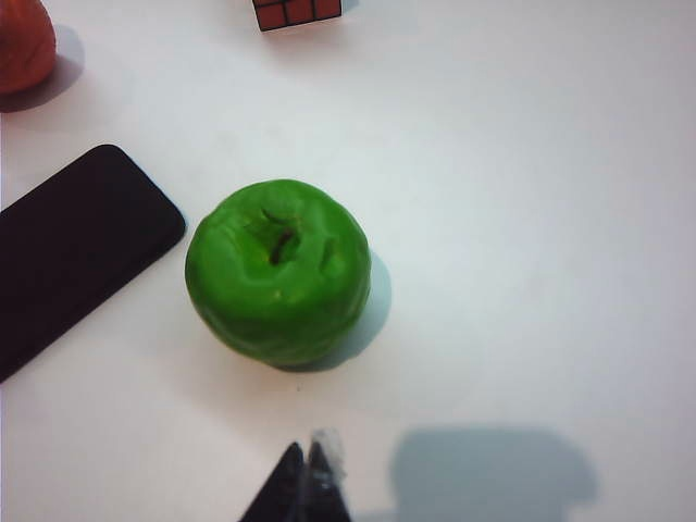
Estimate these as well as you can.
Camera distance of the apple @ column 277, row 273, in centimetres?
19.6 centimetres
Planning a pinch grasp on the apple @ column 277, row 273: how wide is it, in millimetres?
79 millimetres
